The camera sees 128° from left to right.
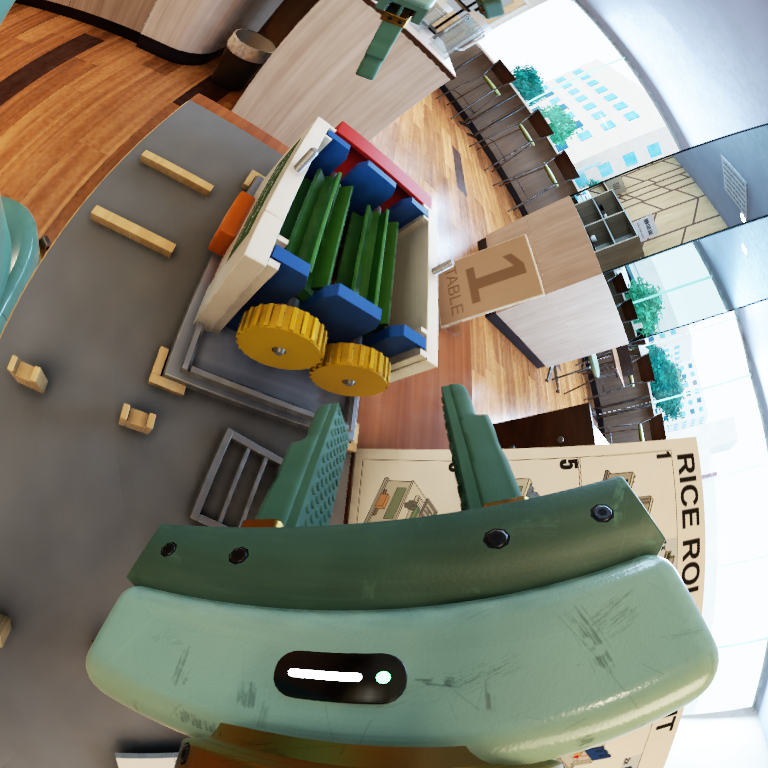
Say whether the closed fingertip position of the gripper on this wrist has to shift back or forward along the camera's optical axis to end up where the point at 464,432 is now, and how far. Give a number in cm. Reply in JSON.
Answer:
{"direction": "back", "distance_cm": 4.4}

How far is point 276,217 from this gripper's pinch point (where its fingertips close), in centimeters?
11.2

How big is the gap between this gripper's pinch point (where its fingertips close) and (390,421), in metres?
0.181

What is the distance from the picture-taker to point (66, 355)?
0.137 meters

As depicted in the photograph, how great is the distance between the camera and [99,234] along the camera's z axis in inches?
6.21

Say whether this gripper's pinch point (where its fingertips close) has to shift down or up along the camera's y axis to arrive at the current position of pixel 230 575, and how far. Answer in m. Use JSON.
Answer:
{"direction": "down", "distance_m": 0.024}

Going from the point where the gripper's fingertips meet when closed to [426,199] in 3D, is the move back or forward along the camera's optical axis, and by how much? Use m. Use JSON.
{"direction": "forward", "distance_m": 0.150}

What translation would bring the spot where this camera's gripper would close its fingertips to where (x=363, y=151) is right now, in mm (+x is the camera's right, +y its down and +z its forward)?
(-22, -212, 95)

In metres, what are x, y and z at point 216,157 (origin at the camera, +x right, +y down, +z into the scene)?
(-0.150, -0.202, 0.235)

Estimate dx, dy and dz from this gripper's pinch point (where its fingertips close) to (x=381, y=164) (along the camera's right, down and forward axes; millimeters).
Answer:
(-6, -207, 109)

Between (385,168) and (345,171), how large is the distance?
0.047 meters

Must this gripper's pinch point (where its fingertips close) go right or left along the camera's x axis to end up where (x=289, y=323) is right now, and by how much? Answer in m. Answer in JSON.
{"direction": "left", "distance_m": 0.050}

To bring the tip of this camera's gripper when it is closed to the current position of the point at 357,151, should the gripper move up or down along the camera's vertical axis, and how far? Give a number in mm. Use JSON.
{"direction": "up", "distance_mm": 212}

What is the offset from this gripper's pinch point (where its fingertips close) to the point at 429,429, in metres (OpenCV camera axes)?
(0.046, 0.037, 0.221)

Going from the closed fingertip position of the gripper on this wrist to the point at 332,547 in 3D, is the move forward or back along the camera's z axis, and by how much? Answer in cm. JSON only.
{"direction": "back", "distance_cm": 9.3}

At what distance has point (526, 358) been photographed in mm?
2689

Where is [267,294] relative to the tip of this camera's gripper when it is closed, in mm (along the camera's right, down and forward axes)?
(-67, -61, 22)

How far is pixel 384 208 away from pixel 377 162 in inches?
2.81

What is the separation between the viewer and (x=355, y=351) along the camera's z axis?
192 mm

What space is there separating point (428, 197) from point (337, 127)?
0.377ft
